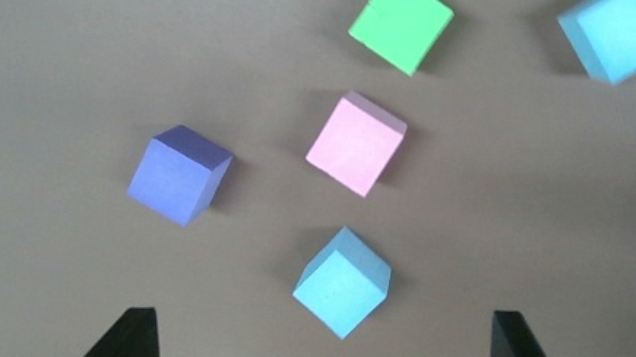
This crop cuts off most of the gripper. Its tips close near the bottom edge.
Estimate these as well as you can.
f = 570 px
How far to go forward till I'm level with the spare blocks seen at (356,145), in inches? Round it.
Approximately 12 inches.
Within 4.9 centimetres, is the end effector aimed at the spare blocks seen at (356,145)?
Yep.
